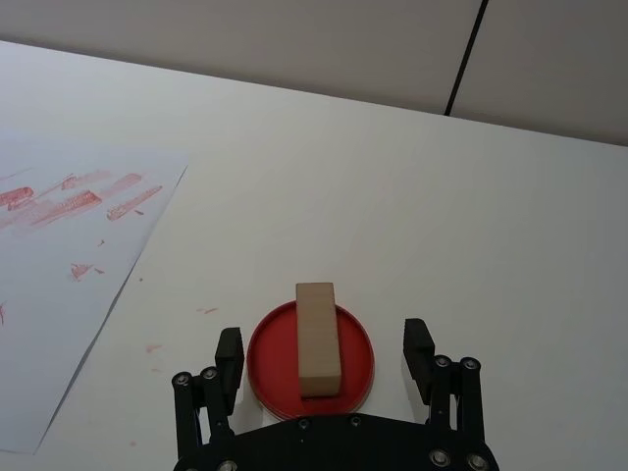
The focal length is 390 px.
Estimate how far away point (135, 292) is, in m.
0.227
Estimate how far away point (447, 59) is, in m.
0.297
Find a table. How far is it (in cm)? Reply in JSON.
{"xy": [510, 217], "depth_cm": 26.2}
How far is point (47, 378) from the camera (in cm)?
19.7
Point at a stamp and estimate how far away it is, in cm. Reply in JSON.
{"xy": [316, 325], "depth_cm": 17.5}
